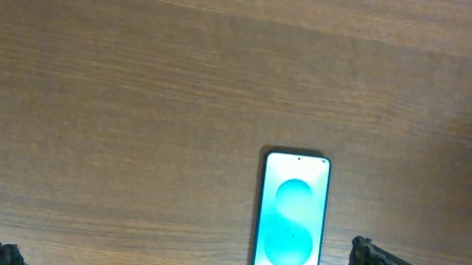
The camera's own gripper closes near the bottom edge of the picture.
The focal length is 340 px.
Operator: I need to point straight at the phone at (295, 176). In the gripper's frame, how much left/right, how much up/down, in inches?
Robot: It's 4.7in to the right and 5.1in down.
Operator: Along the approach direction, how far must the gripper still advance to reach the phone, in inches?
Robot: Something like 10.1in.
